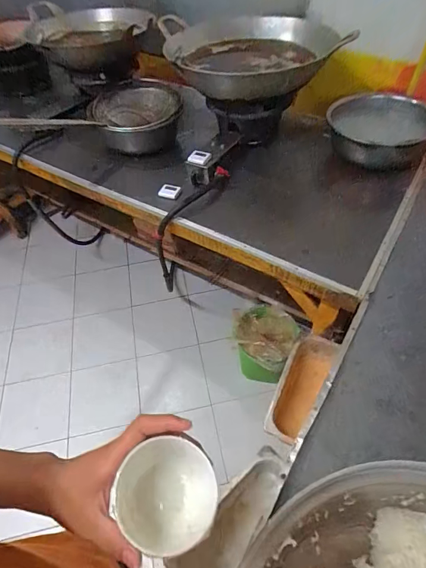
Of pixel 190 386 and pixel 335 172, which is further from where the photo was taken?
pixel 190 386

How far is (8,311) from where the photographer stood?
189.8 centimetres

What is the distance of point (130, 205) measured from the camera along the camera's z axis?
1.124m

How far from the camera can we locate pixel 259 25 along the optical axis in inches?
45.62

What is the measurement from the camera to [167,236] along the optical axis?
161.6 cm

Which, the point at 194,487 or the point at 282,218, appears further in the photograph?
the point at 282,218

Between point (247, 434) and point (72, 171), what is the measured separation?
3.898ft

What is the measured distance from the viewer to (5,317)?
6.171 ft

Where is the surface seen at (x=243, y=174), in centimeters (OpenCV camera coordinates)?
(9.7, -34.4, 111.1)

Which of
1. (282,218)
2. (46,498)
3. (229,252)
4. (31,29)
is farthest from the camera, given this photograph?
(31,29)

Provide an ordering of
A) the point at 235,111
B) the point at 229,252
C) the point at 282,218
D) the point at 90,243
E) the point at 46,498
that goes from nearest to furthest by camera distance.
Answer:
the point at 46,498 < the point at 229,252 < the point at 235,111 < the point at 282,218 < the point at 90,243

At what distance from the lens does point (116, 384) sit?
1597 millimetres

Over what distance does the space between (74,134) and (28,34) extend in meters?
0.651

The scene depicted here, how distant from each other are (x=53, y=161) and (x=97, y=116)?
0.241 metres

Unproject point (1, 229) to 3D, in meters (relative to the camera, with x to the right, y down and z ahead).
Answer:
(-1.223, -0.315, 2.036)

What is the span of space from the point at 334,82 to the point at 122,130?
27.14 inches

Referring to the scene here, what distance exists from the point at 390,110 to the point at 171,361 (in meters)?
1.296

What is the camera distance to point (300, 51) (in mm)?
1171

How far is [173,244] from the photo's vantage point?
163.1 centimetres

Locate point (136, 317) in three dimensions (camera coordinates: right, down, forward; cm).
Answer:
(-39.4, 17.0, 181.6)

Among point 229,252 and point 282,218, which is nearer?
point 229,252

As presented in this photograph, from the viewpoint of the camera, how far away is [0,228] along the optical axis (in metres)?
2.033

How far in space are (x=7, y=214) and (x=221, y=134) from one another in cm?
151.5
